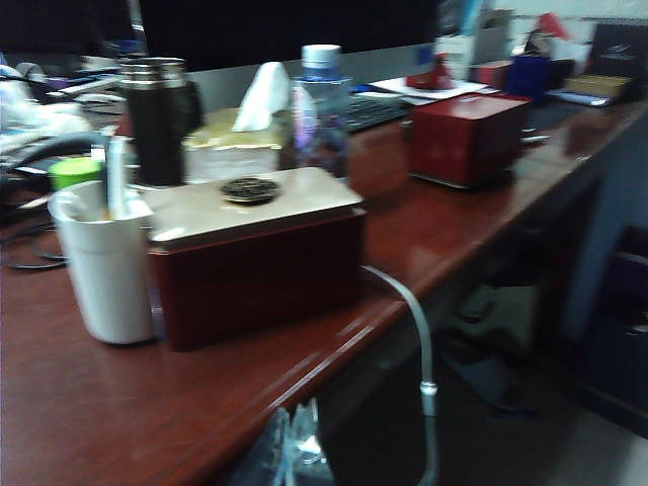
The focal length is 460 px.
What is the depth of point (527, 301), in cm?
126.2
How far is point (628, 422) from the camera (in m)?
1.151
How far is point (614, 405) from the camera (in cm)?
116.8
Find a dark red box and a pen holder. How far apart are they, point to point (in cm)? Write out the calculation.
Dark red box: pixel (257, 266), depth ≈ 32.4 cm
Pen holder: pixel (104, 266), depth ≈ 30.3 cm
Offset across the image ≈ 9.6 cm
Depth offset = 32.4 - 30.3 = 2.1 cm
Straight-line distance = √(offset across the image² + depth offset²) = √(9.6² + 2.1²) = 9.8 cm
